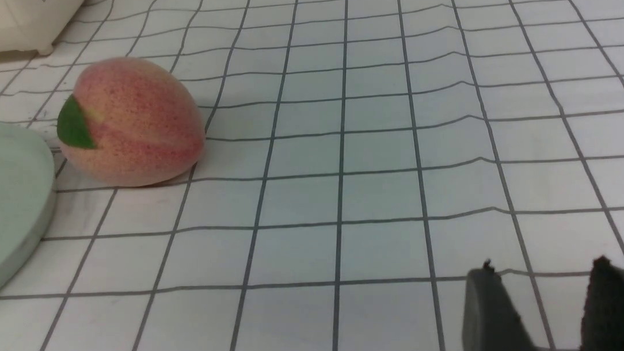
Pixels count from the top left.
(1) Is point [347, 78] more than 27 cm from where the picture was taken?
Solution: Yep
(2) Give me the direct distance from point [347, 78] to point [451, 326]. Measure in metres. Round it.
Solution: Somewhere around 0.21 m.
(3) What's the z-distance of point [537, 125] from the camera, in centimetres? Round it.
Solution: That's 32 cm.
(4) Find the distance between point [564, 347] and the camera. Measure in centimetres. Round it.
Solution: I'd estimate 22 cm.
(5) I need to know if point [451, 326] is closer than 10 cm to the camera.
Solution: Nope
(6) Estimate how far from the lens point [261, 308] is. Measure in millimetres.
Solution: Around 256 mm.
